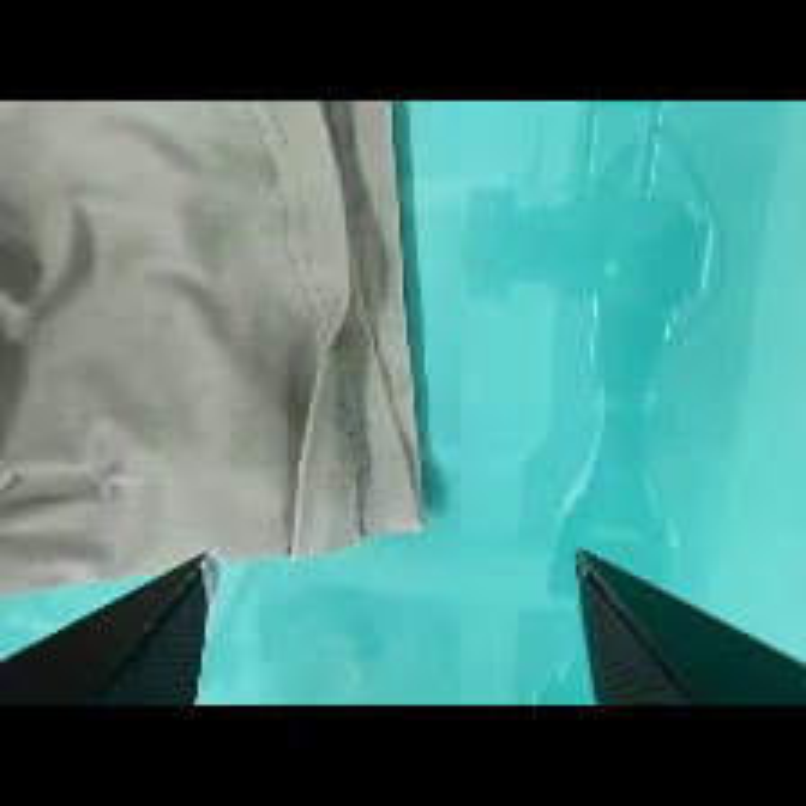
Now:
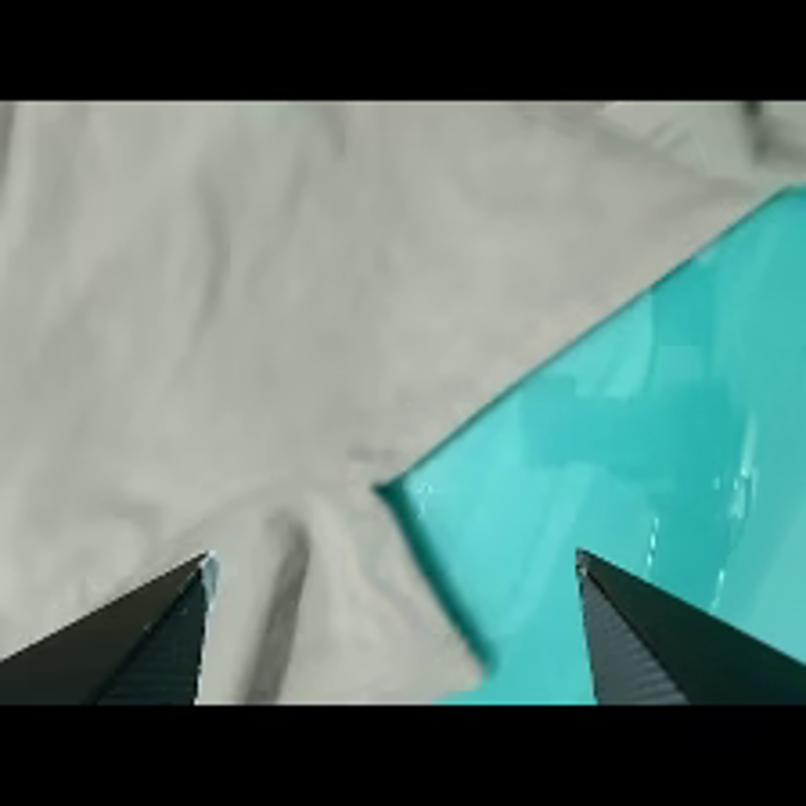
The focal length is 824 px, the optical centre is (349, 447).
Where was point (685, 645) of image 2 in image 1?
on the gripper
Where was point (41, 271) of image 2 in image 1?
out of view
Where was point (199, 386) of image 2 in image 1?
out of view
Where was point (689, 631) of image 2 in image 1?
on the gripper
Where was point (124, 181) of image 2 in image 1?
out of view
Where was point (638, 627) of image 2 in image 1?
on the gripper
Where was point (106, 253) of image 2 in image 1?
out of view
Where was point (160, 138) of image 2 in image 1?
out of view
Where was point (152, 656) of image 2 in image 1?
on the gripper
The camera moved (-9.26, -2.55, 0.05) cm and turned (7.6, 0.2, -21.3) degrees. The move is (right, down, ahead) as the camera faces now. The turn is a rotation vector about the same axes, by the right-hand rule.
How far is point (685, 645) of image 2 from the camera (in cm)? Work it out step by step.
Match in image 1: it moves with the camera, so can't triangulate
Depth by eye ≈ 11.9 cm
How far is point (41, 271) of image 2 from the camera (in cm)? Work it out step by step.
Match in image 1: out of view, so can't triangulate
Depth by eye ≈ 35.6 cm
